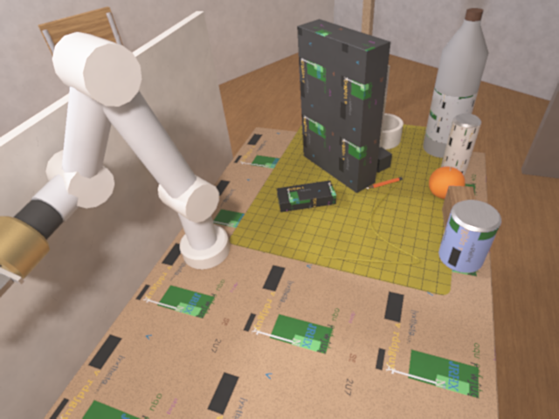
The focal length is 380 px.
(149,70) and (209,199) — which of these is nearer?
(209,199)

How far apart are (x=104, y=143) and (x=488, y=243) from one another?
1.974 feet

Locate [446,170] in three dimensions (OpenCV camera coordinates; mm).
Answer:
(338, -79, 772)

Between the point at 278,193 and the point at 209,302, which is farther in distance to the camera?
the point at 278,193

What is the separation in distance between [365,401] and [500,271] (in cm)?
145.7

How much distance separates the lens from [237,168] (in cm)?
94.5

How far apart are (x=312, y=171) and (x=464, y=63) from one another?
1.256 feet

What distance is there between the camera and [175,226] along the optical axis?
0.97 m

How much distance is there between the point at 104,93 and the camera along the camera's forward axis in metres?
0.43

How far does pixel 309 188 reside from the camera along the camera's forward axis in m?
0.82

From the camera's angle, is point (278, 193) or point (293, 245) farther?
point (278, 193)

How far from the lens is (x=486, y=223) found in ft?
1.96

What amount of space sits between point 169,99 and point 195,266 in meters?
0.39

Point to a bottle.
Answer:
(456,80)

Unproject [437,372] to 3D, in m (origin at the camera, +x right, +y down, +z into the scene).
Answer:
(0.225, 0.232, 0.544)

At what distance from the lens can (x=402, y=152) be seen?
938 mm

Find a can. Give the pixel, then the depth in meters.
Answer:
[469,235], 0.602 meters

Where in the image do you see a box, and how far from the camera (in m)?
[306, 195], 0.807 m

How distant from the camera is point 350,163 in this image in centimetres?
80.7

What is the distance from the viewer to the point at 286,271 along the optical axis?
2.289 ft
